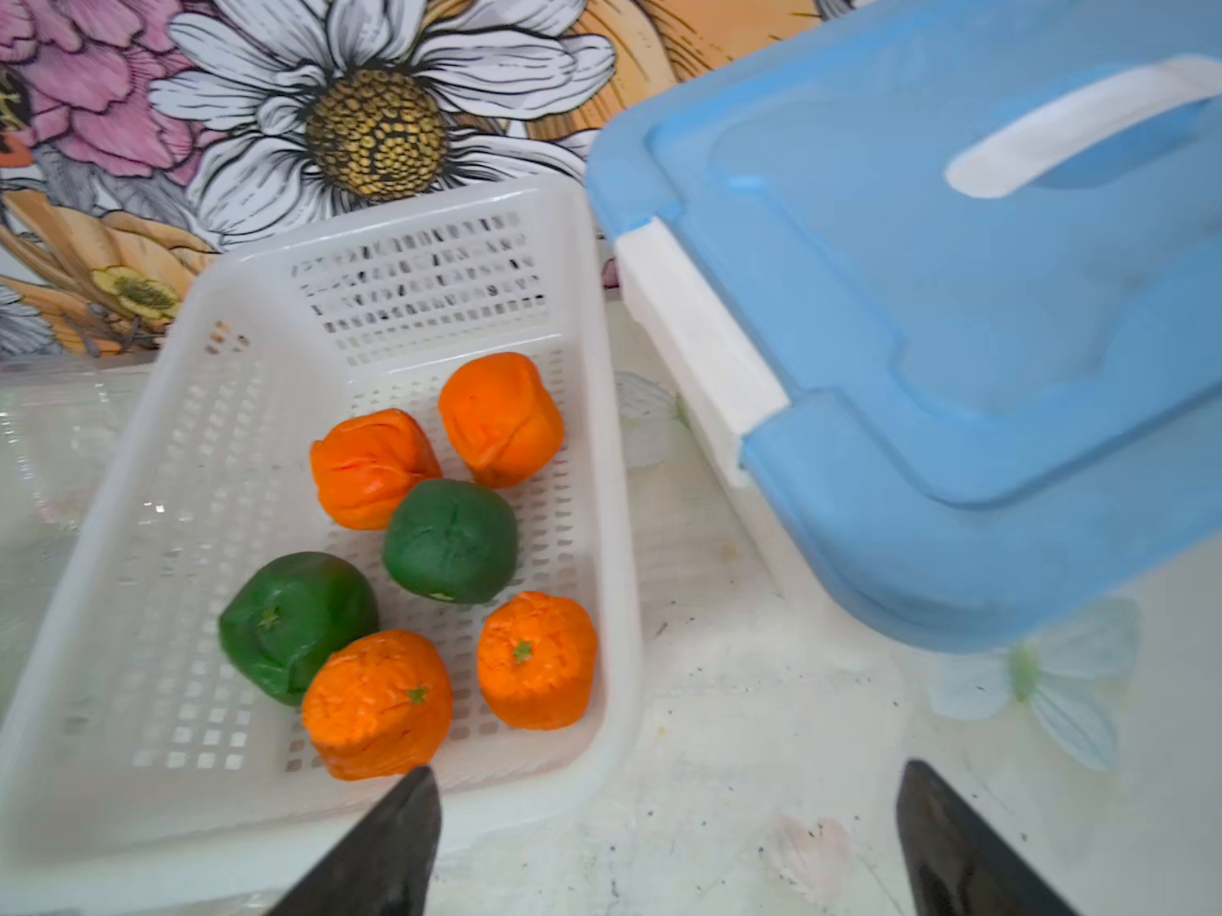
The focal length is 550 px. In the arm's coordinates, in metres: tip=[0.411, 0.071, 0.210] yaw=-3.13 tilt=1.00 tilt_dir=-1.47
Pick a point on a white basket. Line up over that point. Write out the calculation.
White basket: pixel (154, 793)
Where the gripper would land: (727, 809)
Gap right in the image: about -0.247 m
Gap up in the image: about 0.004 m
Image right, in the arm's axes = (cos(yaw), sin(yaw)) = (cos(-3.13), sin(-3.13)) = (-1.000, -0.012)
Image up, in the arm's axes = (-sin(yaw), cos(yaw)) = (0.012, -1.000)
Move = gap right * image right + gap up * image up = -0.247 * (-1.000, -0.012) + 0.004 * (0.012, -1.000) = (0.247, -0.001) m
Goal = tip + move = (0.411, 0.071) + (0.247, -0.001) = (0.658, 0.070) m
Distance to move = sqrt(0.247^2 + (-0.001)^2) = 0.247 m
Lined up before moving (within 0.02 m)? 0.247 >= 0.02, so no
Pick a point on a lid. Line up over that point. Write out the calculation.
Lid: pixel (1060, 214)
Where the gripper would land: (727, 809)
Gap right in the image: about 0.127 m
Gap up in the image: about 0.155 m
Image right, in the arm's axes = (cos(yaw), sin(yaw)) = (cos(-3.13), sin(-3.13)) = (-1.000, -0.012)
Image up, in the arm's axes = (-sin(yaw), cos(yaw)) = (0.012, -1.000)
Move = gap right * image right + gap up * image up = 0.127 * (-1.000, -0.012) + 0.155 * (0.012, -1.000) = (-0.125, -0.157) m
Goal = tip + move = (0.411, 0.071) + (-0.125, -0.157) = (0.286, -0.086) m
Distance to move = sqrt((-0.125)^2 + (-0.157)^2) = 0.201 m
Lined up before moving (within 0.02 m)? 0.201 >= 0.02, so no
